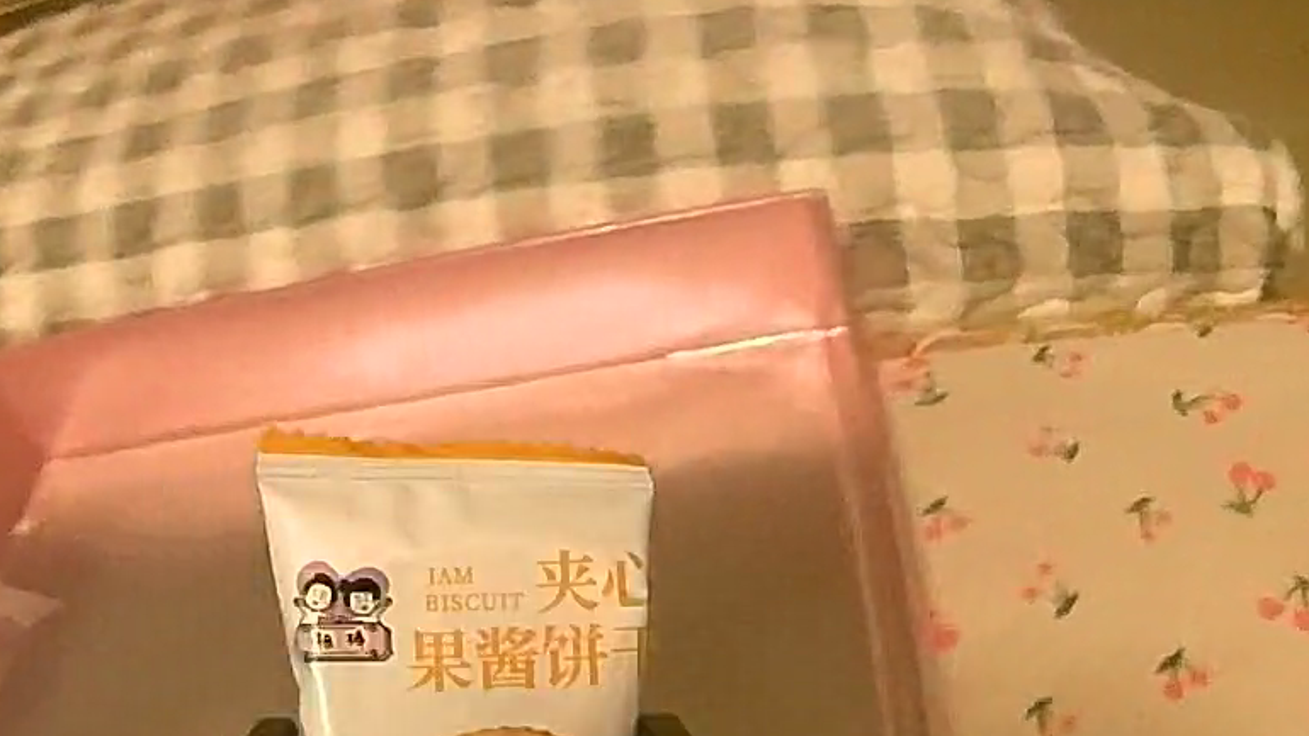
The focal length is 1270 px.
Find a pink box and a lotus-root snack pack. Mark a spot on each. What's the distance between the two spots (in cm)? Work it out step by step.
Pink box: at (85, 459), depth ≈ 38.4 cm
Lotus-root snack pack: at (463, 599), depth ≈ 12.4 cm
Gap in the image plane ≈ 12.0 cm
Depth gap = 38.4 - 12.4 = 26.0 cm
Distance = √(gap in the image plane² + depth gap²) = √(12.0² + 26.0²) = 28.6 cm
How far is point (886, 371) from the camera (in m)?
0.314
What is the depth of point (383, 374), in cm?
35.5
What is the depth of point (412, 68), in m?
0.365
